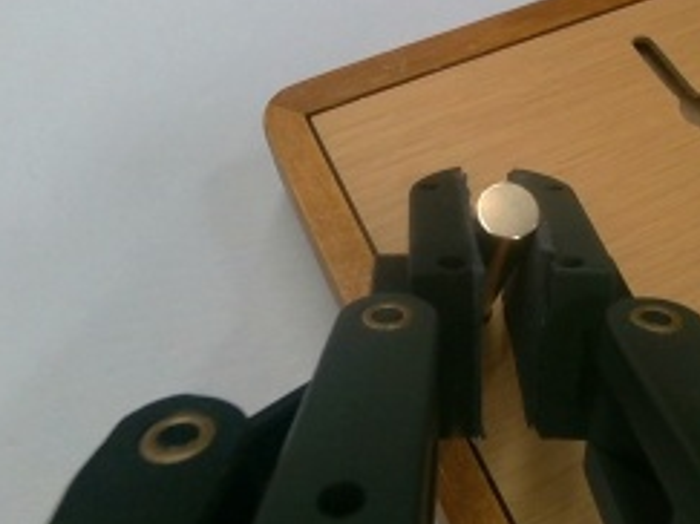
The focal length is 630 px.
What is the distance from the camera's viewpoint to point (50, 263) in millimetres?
155

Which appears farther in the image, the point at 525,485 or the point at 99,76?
the point at 99,76

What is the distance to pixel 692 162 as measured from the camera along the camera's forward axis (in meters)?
0.122

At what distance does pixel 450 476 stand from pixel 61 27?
16.5cm

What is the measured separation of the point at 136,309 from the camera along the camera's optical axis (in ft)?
0.486

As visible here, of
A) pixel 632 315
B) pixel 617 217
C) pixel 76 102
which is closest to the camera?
pixel 632 315

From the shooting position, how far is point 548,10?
141 millimetres

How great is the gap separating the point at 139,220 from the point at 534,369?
10.8 centimetres

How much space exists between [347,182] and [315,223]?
1.1 cm

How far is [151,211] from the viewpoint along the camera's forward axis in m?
0.158

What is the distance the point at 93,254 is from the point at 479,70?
9.8 cm

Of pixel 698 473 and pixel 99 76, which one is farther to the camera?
pixel 99 76

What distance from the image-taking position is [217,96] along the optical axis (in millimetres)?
170

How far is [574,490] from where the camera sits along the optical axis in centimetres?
8.9

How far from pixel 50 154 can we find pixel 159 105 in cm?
2.9

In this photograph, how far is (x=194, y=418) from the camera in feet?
0.215

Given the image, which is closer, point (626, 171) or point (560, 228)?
point (560, 228)

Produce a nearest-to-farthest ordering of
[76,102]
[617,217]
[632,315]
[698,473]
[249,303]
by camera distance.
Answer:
[698,473]
[632,315]
[617,217]
[249,303]
[76,102]

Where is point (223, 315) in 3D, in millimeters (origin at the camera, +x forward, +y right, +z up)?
(146, -27, -12)

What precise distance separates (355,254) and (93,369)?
6.6cm

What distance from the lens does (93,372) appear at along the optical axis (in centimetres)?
14.3

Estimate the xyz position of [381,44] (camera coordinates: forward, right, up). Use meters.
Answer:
(0.172, 0.009, 0.060)

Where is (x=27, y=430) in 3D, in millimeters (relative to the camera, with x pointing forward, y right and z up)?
(139, -64, -34)
